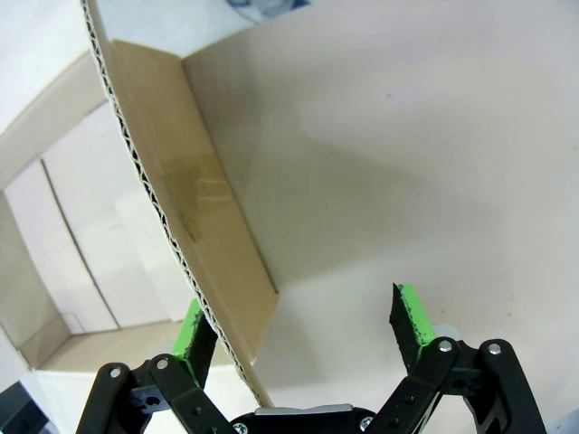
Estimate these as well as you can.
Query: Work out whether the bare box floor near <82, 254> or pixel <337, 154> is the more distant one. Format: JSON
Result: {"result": "bare box floor near <82, 254>"}
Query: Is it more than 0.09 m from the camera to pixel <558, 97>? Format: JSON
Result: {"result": true}
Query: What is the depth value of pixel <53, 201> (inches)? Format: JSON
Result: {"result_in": 12.5}
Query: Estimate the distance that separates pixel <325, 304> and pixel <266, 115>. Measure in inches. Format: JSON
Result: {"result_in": 7.0}
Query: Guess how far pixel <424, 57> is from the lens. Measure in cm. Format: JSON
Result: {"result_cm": 22.7}
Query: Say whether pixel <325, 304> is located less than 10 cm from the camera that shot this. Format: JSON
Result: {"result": false}
